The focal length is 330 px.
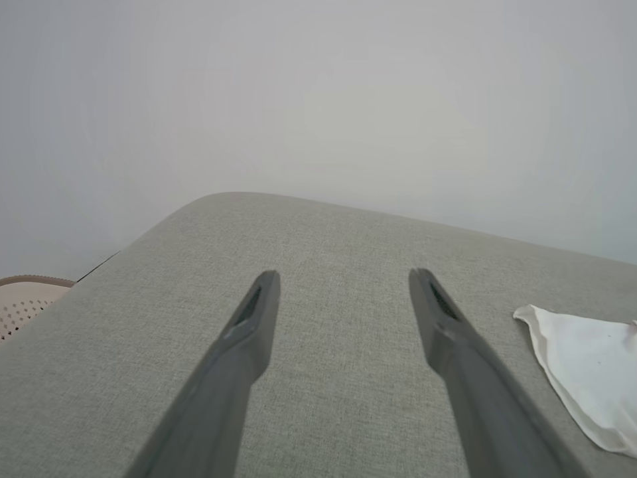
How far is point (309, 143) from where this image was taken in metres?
0.586

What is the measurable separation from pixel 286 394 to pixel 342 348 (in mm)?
54

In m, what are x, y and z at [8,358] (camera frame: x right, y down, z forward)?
(-0.233, 0.089, 0.255)

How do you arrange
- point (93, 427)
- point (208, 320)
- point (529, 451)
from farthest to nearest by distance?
point (208, 320)
point (93, 427)
point (529, 451)

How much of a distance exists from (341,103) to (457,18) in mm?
212

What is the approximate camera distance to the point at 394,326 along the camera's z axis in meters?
0.275

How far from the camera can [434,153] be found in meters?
0.554

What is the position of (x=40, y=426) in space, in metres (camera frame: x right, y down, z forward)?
(-0.174, 0.117, 0.211)

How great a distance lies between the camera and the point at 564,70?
446 millimetres

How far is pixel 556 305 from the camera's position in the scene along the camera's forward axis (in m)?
0.305

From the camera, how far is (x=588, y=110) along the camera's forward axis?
1.529 feet

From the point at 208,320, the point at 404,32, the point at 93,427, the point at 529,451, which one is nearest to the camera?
the point at 529,451

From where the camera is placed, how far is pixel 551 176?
1.742 feet

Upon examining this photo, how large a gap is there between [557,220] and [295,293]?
54.1cm

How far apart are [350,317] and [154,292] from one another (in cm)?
17.8

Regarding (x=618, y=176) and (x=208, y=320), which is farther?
(x=618, y=176)

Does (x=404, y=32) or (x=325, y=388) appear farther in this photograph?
(x=404, y=32)

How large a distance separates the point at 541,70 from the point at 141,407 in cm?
62.4

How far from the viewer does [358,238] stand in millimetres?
396

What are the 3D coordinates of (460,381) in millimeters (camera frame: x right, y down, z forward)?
(31, 31, 69)

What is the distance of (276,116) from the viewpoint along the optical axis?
572 mm

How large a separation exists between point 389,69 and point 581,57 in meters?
0.284

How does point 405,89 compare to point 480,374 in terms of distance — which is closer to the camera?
point 480,374
